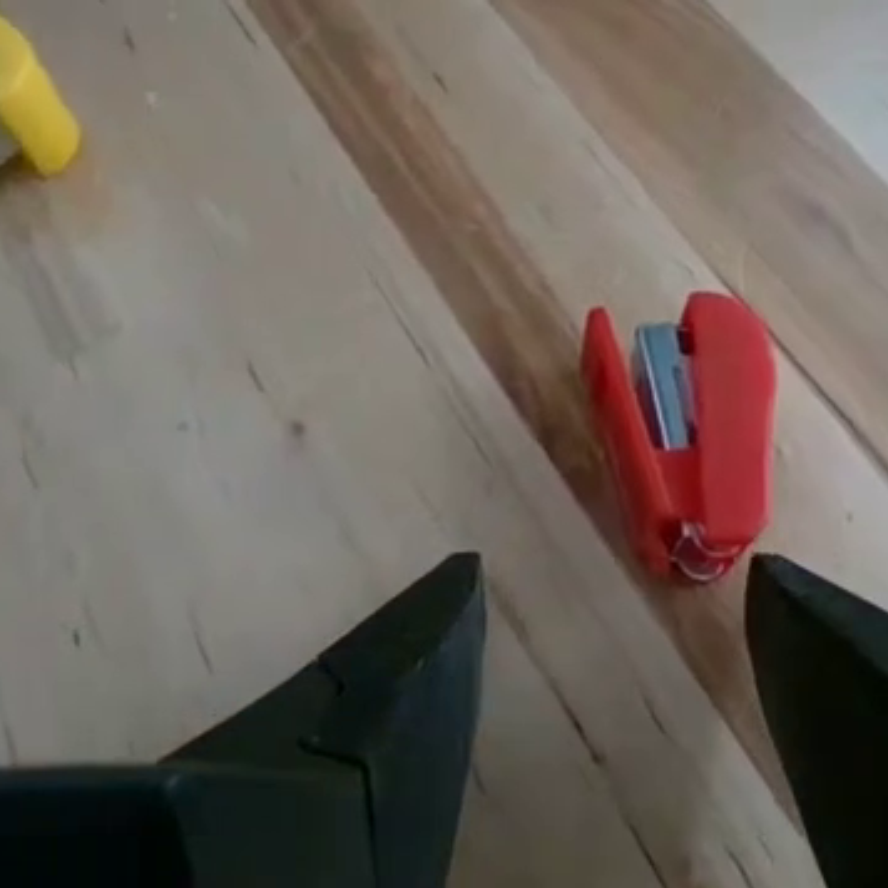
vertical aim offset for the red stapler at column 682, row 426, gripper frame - 20 millimeters up
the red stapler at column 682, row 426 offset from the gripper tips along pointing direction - 7 millimeters
